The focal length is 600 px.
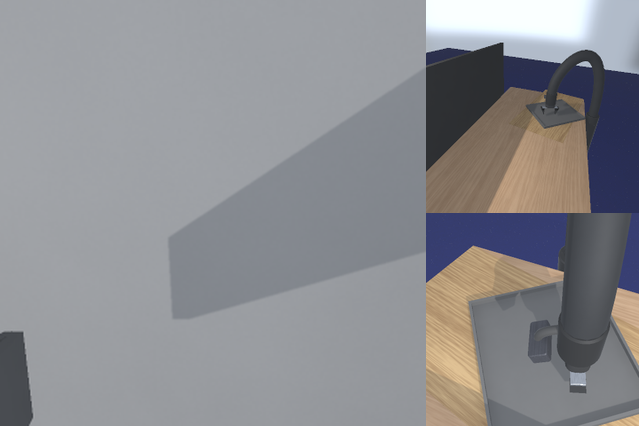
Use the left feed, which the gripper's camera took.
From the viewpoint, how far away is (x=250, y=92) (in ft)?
0.314

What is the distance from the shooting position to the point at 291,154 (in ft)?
0.323

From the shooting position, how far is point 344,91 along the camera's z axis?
0.309 feet

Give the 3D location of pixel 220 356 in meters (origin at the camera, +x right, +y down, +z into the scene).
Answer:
(0.001, 0.026, 0.112)

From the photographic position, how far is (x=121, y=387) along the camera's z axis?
0.116m

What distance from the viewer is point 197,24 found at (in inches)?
3.65

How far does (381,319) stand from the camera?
10.7 cm

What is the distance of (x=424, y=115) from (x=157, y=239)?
0.049 metres

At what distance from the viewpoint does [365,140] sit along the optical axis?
3.80 inches

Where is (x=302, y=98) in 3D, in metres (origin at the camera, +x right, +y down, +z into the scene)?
(0.014, -0.018, 0.095)

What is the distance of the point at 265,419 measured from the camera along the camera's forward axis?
116 millimetres

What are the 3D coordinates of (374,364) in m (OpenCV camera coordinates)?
(0.030, 0.028, 0.110)

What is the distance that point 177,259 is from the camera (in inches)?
4.19
